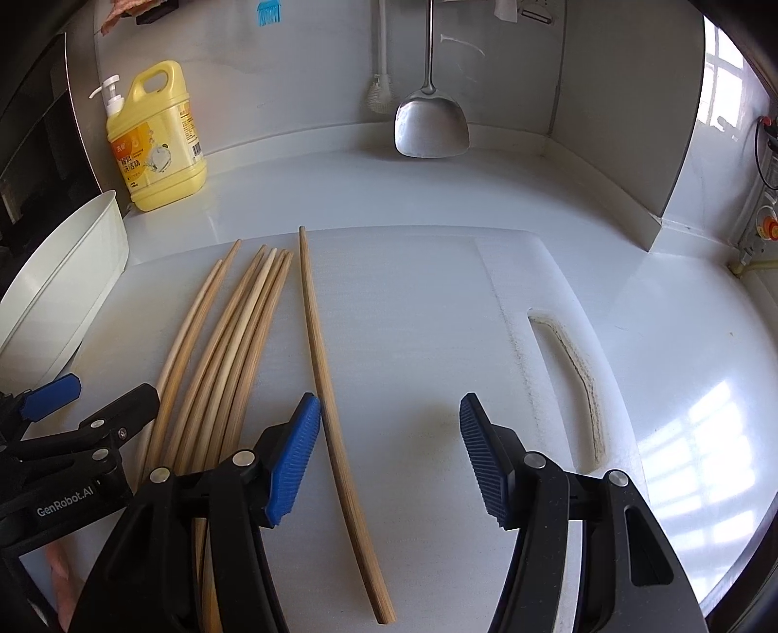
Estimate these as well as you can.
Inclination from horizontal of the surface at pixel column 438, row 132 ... 76°
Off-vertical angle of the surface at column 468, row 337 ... 88°
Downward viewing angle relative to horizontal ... 49°
